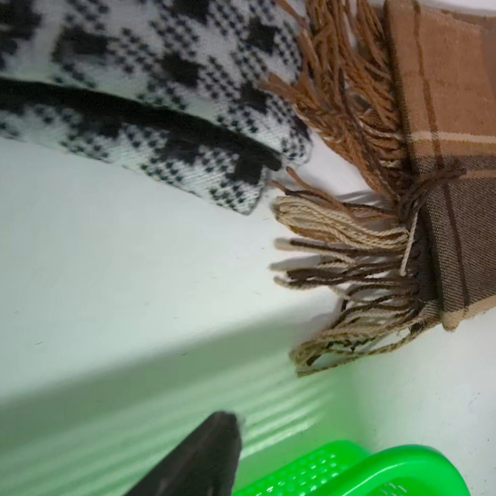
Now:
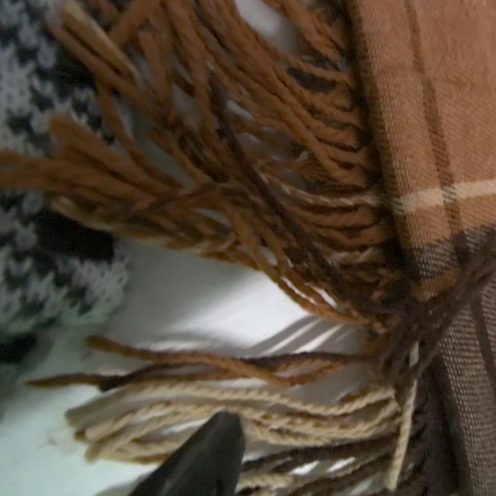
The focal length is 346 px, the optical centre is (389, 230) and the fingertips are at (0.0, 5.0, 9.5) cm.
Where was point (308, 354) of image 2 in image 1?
[367, 206]
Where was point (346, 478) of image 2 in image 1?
[380, 267]
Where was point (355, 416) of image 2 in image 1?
[385, 237]
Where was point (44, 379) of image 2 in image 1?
[274, 180]
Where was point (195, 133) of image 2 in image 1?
[332, 90]
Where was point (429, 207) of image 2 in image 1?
[425, 139]
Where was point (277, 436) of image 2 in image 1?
[349, 240]
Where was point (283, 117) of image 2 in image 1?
[363, 89]
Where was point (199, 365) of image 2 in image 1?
[321, 197]
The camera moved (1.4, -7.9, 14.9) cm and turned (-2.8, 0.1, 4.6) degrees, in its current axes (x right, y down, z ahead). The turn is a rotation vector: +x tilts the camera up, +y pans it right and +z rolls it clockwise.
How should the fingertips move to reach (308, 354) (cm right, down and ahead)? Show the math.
Match in image 1: (367, 206)
Lens distortion: small
Corrected for the turn = (367, 206) rotated by (2.8, -0.1, -4.6) degrees = (364, 191)
Shift in y = 191 − 354 = -163 px
Pixels from centre = 191 − 230 = -39 px
Depth = (focal length × move down − pixels from centre × move ahead) ÷ shift = (346 × (-7.9) − (-39) × 14.9) ÷ (-163) = (-2733.4 − (-581.1)) ÷ (-163) = -2152.3 ÷ (-163) = 13.2 cm
Right of the camera ≈ -3.1 cm
Down from the camera ≈ 4.4 cm
Offset = (right, down, depth) − fingertips = (-3.1, 4.4, 13.2) − (0.0, 5.0, 9.5) = (-3.1, -0.6, 3.7) cm
Is that point where the fingertips would close? no
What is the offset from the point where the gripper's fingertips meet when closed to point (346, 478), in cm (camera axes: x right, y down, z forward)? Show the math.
Match in image 1: (380, 267)
Lens distortion: small
Corrected for the turn = (380, 267) rotated by (2.8, -0.1, -4.6) degrees = (382, 251)
Shift in y = 251 − 478 = -227 px
Pixels from centre = 251 − 230 = 21 px
Depth = (focal length × move down − pixels from centre × move ahead) ÷ shift = (346 × (-7.9) − 21 × 14.9) ÷ (-227) = (-2733.4 − 312.9) ÷ (-227) = -3046.3 ÷ (-227) = 13.4 cm
Right of the camera ≈ -1.6 cm
Down from the camera ≈ 9.0 cm
Offset = (right, down, depth) − fingertips = (-1.6, 9.0, 13.4) − (0.0, 5.0, 9.5) = (-1.6, 4.0, 3.9) cm
Is that point where the fingertips would close? no
